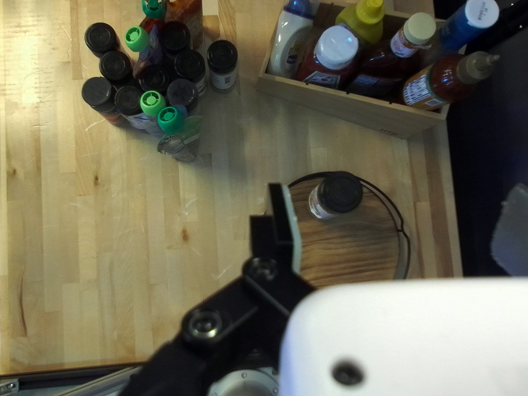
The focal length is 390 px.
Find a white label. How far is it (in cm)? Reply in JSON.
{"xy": [326, 80], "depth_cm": 57.5}
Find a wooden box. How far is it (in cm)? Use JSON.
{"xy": [397, 120], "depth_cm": 58.9}
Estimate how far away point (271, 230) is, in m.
0.13
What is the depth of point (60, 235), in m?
0.63
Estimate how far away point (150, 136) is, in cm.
64.8
